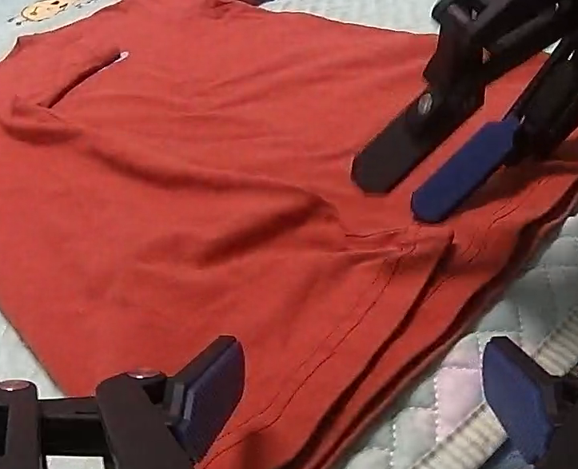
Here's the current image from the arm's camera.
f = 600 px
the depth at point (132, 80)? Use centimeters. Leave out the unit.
43.1
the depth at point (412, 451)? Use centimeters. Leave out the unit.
17.3
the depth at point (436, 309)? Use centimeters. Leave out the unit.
20.6
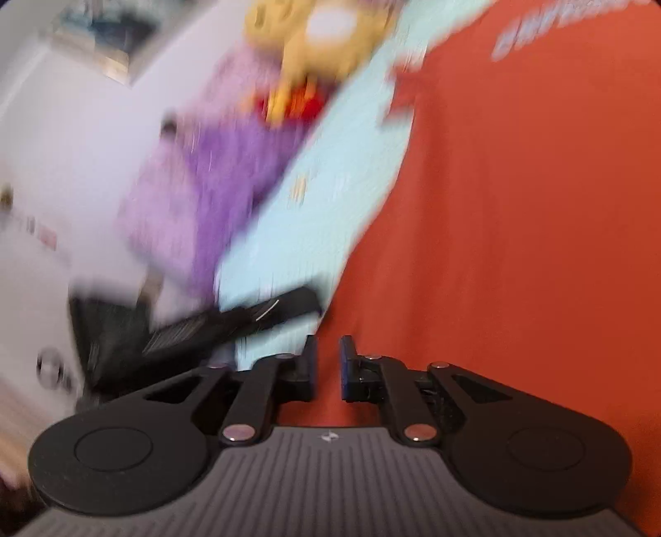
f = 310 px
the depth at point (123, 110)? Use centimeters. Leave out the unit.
102.5
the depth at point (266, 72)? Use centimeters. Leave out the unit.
108.6
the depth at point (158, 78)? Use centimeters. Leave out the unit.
105.7
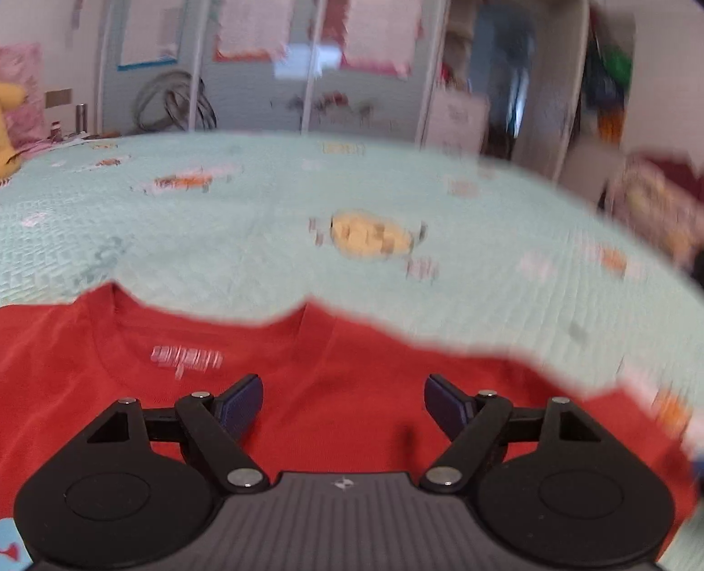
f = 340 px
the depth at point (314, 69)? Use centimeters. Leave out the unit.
161.3
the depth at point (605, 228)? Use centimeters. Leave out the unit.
68.4
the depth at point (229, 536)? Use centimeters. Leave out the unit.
4.2
